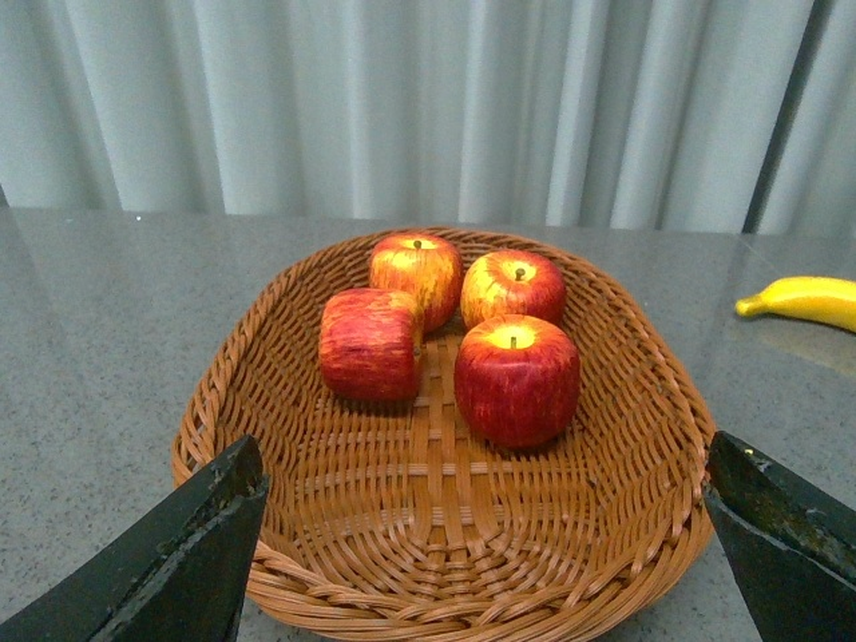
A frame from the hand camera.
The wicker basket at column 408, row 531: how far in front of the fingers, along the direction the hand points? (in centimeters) 9.2 centimeters.
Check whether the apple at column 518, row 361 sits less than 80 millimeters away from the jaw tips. Nope.
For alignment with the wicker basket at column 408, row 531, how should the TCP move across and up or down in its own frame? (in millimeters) Left 18 millimeters, down 138 millimeters.
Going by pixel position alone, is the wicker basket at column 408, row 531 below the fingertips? Yep.
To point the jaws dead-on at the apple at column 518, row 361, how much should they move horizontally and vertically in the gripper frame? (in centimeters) Right 3.6 centimeters, down 7.6 centimeters.
